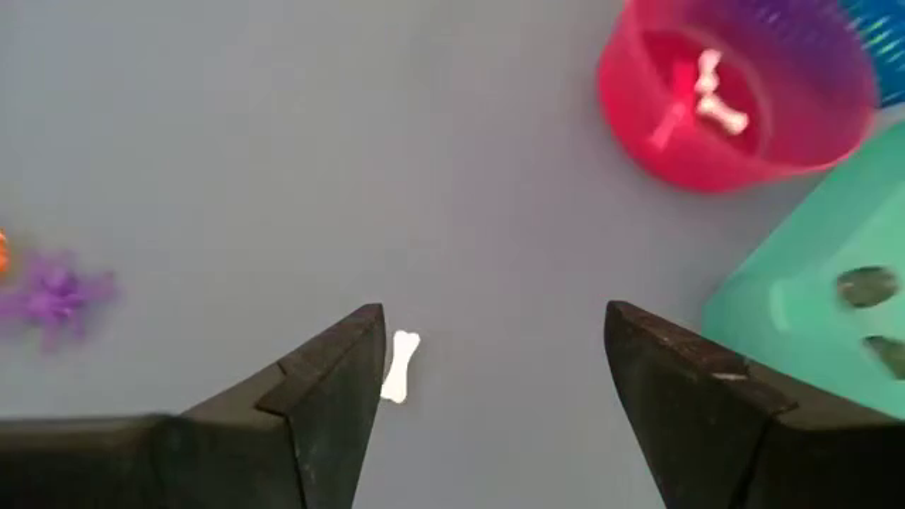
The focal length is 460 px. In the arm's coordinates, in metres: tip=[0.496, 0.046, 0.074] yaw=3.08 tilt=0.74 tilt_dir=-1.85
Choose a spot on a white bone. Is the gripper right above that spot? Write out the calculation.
White bone: at (399, 366)
Spot straight below the gripper: (445, 367)
Offset right in the picture ~ -0.017 m
Offset up in the picture ~ 0.000 m
Picture right, in the arm's axes = (cos(yaw), sin(yaw)) = (cos(3.08), sin(3.08)) = (-0.998, 0.062)
Picture up, in the arm's axes = (-sin(yaw), cos(yaw)) = (-0.062, -0.998)
Move = offset right * picture right + offset up * picture up = -0.017 * (-0.998, 0.062) + 0.000 * (-0.062, -0.998) = (0.017, -0.001) m
New position = tip + move = (0.496, 0.046) + (0.017, -0.001) = (0.513, 0.045) m
Length of the move = sqrt(0.017**2 + (-0.001)**2) = 0.017 m
Lined up (within 0.02 m)? 0.017 < 0.02, so yes
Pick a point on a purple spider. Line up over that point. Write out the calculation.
Purple spider: at (61, 299)
Spot straight below the gripper: (445, 367)
Offset right in the picture ~ -0.130 m
Offset up in the picture ~ 0.019 m
Picture right, in the arm's axes = (cos(yaw), sin(yaw)) = (cos(3.08), sin(3.08)) = (-0.998, 0.062)
Picture up, in the arm's axes = (-sin(yaw), cos(yaw)) = (-0.062, -0.998)
Move = offset right * picture right + offset up * picture up = -0.130 * (-0.998, 0.062) + 0.019 * (-0.062, -0.998) = (0.129, -0.027) m
New position = tip + move = (0.496, 0.046) + (0.129, -0.027) = (0.625, 0.019) m
Length of the move = sqrt(0.129**2 + (-0.027)**2) = 0.132 m
Already lined up (within 0.02 m)? 0.132 >= 0.02, so no
